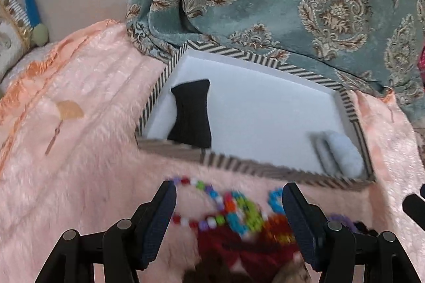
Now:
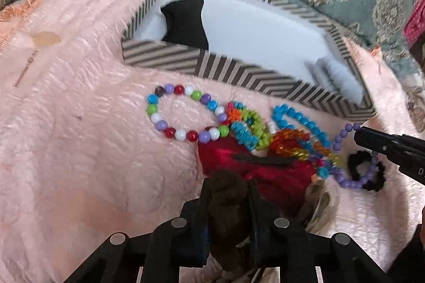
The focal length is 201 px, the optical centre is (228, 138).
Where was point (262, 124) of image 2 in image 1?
[255, 211]
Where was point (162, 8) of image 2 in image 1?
[172, 89]
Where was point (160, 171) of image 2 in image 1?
[168, 248]
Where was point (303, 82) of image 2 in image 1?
[297, 170]
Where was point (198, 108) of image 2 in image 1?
[202, 196]
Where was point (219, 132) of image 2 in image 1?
[216, 222]
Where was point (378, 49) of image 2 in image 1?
[392, 93]
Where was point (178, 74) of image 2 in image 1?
[185, 163]
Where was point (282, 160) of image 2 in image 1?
[265, 248]
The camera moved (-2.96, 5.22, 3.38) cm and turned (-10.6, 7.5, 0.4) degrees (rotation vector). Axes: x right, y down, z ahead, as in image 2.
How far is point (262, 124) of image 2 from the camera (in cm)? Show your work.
In image 1: (255, 211)
Lens distortion: too large to triangulate
Depth ~ 18.8 cm
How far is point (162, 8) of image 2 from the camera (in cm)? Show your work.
In image 1: (172, 89)
Lens distortion: too large to triangulate
Depth ~ 21.3 cm
